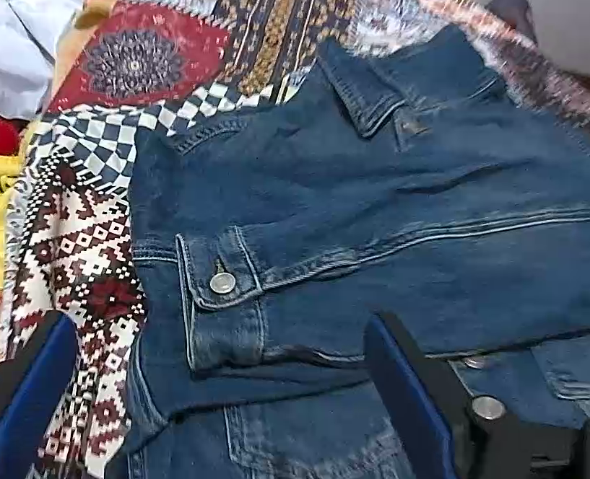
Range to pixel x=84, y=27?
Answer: roughly 46.3 centimetres
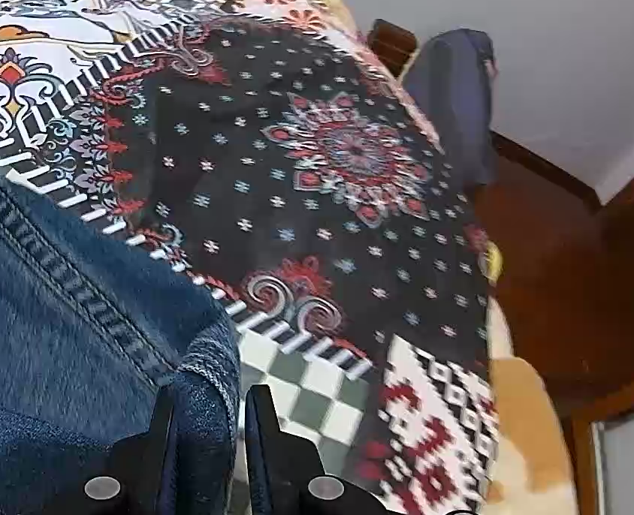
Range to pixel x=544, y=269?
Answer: roughly 135.4 centimetres
